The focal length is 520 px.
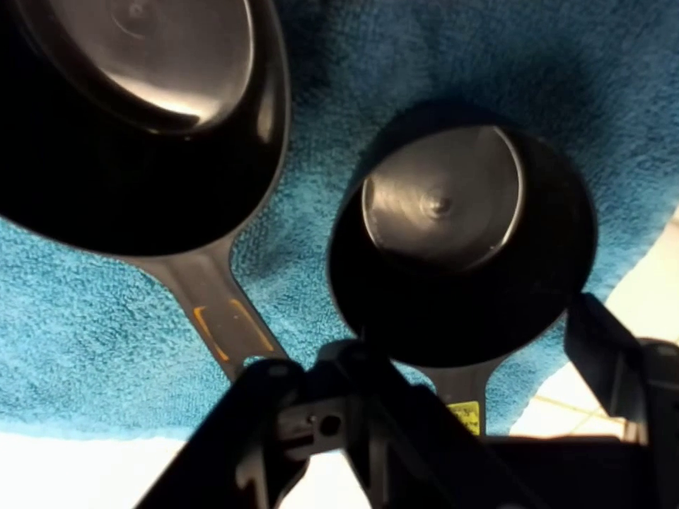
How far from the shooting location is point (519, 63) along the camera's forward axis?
0.491ft

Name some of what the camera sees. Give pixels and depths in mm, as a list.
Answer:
- smaller pot (443, 206): 181 mm

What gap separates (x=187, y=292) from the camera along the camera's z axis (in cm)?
14.7

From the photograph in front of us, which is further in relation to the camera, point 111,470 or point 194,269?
point 111,470

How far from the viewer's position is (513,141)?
0.541 ft

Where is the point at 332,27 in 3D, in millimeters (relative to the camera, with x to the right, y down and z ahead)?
(-2, -63, 144)

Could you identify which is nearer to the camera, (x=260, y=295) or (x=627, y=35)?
(x=627, y=35)

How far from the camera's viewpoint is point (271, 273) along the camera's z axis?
0.196 meters

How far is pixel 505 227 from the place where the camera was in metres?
0.186

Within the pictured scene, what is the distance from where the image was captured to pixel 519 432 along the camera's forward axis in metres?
0.269

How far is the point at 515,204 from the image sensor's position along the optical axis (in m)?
0.181

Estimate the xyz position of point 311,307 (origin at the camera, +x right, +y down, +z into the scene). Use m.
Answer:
(-0.011, 0.021, 0.207)

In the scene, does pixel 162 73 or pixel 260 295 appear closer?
pixel 162 73

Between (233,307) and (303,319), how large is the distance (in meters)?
0.061

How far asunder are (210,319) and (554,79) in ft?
0.411

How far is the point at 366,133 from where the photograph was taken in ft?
0.532

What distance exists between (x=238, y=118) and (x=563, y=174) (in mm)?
99

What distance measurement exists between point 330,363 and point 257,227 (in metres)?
0.074
